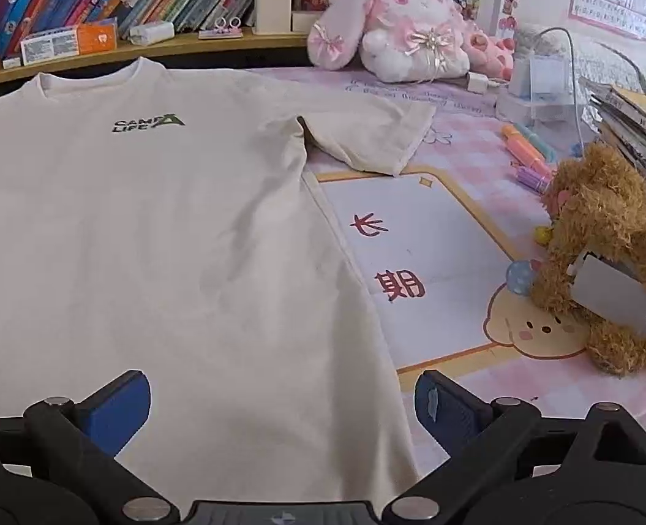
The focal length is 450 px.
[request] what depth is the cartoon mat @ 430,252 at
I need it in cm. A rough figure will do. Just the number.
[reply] 32
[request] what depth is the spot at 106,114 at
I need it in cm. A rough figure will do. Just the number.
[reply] 46
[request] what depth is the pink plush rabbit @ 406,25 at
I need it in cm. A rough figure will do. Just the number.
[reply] 55
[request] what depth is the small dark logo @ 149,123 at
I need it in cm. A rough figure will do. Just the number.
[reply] 44
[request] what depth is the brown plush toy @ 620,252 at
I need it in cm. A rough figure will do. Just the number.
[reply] 23
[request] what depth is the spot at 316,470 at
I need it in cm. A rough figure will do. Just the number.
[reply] 19
